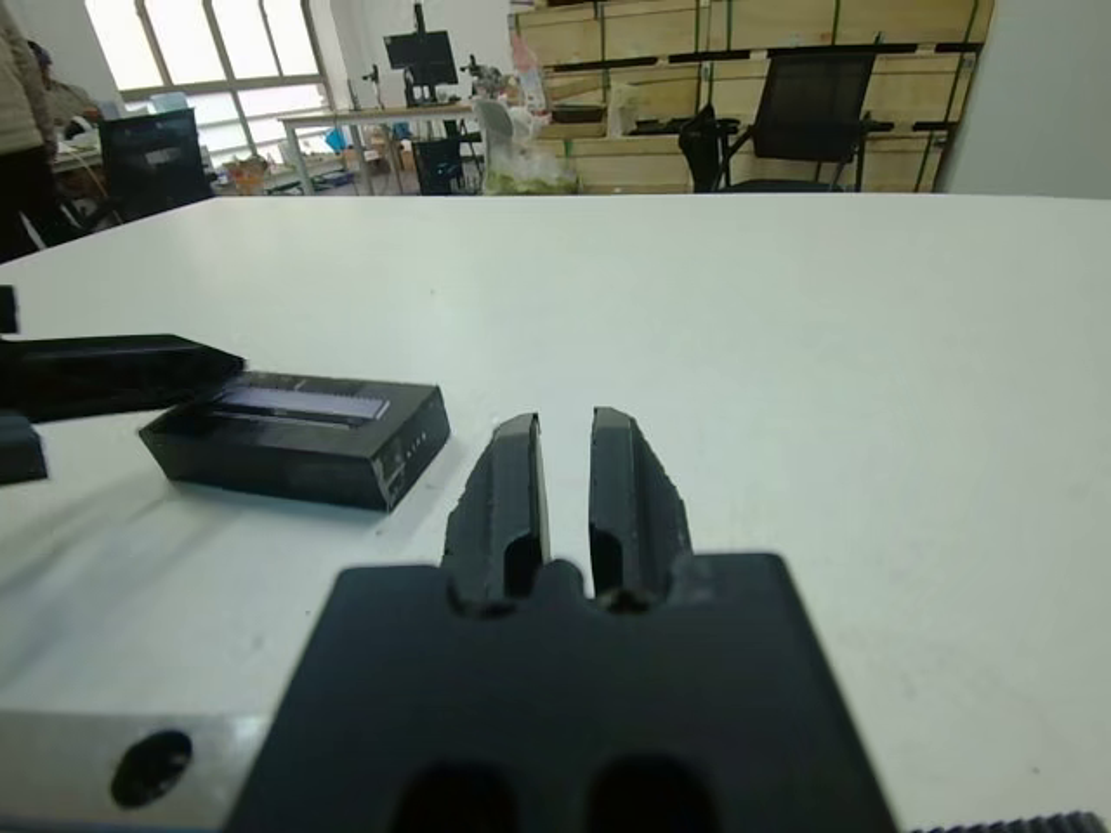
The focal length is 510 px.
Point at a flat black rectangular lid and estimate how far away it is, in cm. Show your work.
Location: (297, 436)
Edge pixels: (145, 427), (439, 450)
Size in pixels = sqrt((439 - 145)^2 + (450 - 427)^2) = 295 px
Actual size: about 12.0 cm
Distance from the camera = focal length * actual size / size in pixels = 510 * 12.0 / 295 = 20.7 cm
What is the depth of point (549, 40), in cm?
240.8
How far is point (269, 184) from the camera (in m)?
3.68
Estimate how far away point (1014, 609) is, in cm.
14.6
